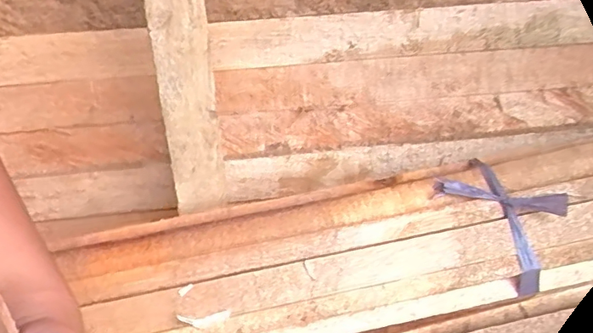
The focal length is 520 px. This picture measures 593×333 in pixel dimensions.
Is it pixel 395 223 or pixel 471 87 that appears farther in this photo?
pixel 471 87

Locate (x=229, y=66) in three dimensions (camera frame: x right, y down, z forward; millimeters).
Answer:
(-73, -109, 574)

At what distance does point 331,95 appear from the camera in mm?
590

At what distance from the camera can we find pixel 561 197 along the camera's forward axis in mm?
437

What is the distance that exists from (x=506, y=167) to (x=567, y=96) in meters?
0.206

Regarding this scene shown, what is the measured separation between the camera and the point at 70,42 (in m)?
0.547

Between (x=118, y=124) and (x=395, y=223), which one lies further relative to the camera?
(x=118, y=124)

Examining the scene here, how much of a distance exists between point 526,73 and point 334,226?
1.035 ft

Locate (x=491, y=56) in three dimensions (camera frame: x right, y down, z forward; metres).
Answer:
(0.219, -0.124, 0.589)

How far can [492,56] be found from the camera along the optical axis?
1.933 feet

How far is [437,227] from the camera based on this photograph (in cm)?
45.1

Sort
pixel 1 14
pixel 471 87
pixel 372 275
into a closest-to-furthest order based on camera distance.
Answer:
pixel 372 275 < pixel 1 14 < pixel 471 87

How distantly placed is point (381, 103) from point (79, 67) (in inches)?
13.08

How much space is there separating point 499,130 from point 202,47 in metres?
0.372

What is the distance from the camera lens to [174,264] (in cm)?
43.0

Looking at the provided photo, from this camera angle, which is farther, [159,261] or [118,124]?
[118,124]

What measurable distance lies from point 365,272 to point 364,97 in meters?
0.232

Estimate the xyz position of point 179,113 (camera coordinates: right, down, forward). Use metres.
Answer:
(-0.105, -0.048, 0.470)

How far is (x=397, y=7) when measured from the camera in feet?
1.831

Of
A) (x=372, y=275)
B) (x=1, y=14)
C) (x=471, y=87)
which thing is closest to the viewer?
(x=372, y=275)

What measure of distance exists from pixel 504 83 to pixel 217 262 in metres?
0.389

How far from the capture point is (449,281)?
0.439 metres

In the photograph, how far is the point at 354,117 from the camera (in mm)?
605
